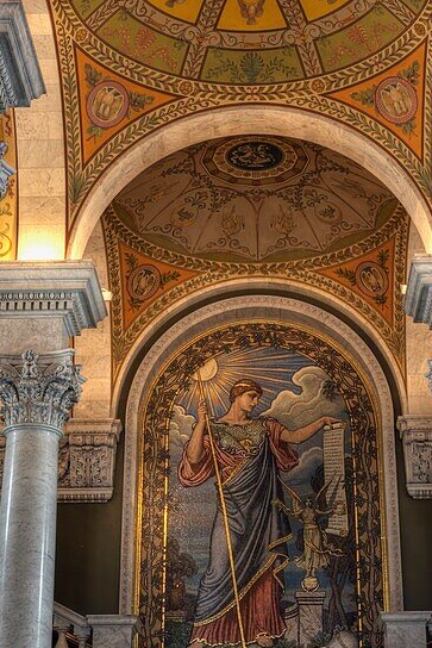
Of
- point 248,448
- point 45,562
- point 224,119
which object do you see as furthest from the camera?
point 248,448

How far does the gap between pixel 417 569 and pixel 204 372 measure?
3.10 metres

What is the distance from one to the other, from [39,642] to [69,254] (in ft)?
10.3

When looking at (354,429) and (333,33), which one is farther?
(354,429)

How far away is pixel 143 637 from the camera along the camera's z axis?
1403 cm

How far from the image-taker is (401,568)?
14.1m

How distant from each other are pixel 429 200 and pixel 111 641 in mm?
4932

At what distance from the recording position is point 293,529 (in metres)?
14.5

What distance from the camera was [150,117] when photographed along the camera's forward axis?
12398 millimetres

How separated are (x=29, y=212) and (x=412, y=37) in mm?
3524

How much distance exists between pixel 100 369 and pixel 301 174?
2.95 m

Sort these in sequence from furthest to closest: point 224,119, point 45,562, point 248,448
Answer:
point 248,448, point 224,119, point 45,562

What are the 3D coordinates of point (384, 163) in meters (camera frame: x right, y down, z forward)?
(1.46, -1.39, 12.22)

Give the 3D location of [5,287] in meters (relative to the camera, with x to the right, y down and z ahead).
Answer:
(-1.67, -0.29, 11.32)

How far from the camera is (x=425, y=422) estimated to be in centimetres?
1449

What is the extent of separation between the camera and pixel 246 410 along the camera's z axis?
49.6 feet

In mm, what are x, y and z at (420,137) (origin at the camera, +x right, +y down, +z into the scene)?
(1734, -1578, 11947)

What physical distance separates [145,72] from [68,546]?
4.93 metres

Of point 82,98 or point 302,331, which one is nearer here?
point 82,98

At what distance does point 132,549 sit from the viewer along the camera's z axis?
47.0ft

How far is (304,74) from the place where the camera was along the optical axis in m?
12.5

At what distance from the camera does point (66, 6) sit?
1172 centimetres
